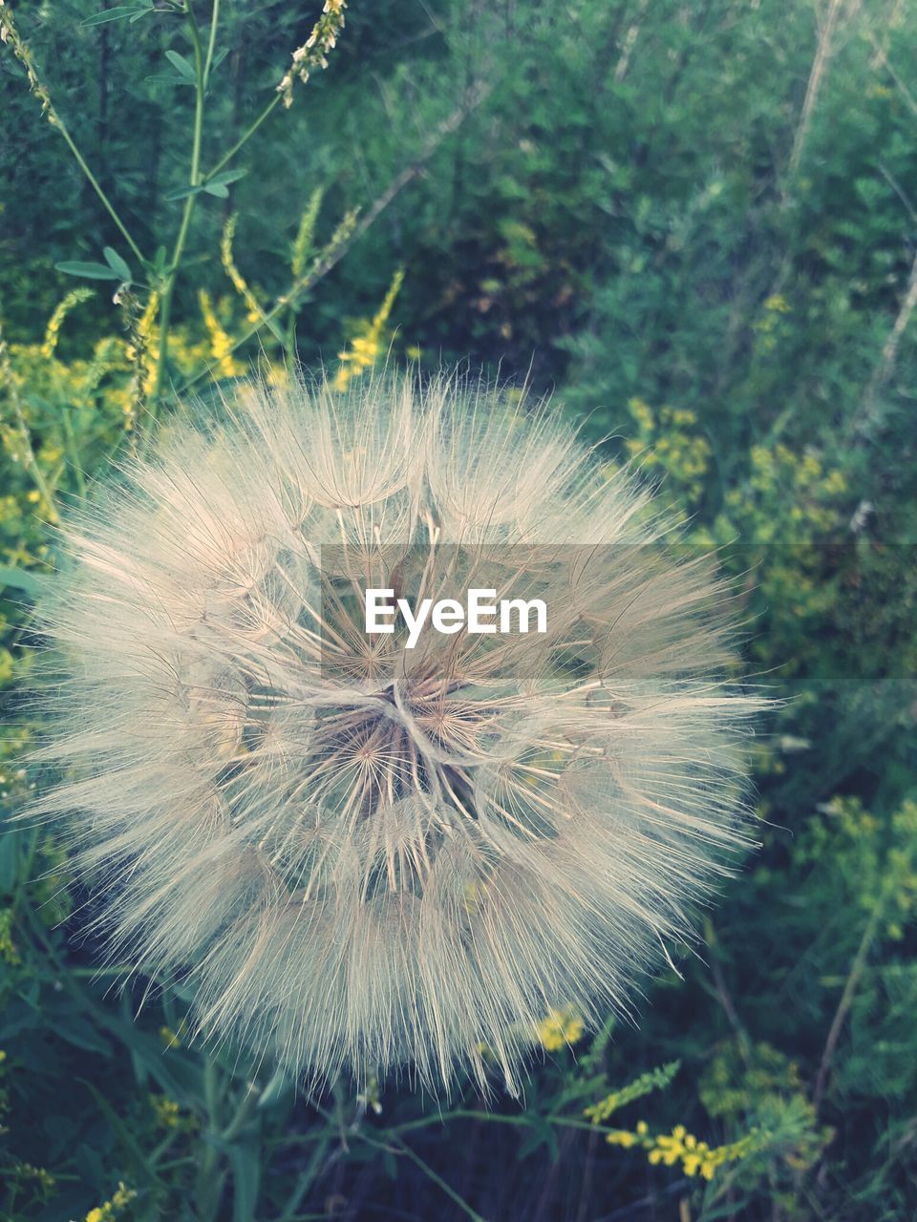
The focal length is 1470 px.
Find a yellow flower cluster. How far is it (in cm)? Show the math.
Position in the image: (686, 1148)
Edge pixels: (607, 1139), (758, 1148)
Size in the image = √((758 - 607)² + (1148 - 1139)²) = 151 px
Actual size ≈ 3.0 cm
Depth = focal length · actual size / size in the image = 1470 · 3.0 / 151 = 29.2 cm
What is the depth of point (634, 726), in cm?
24.3
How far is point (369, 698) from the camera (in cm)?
24.7
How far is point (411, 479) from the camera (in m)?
0.261
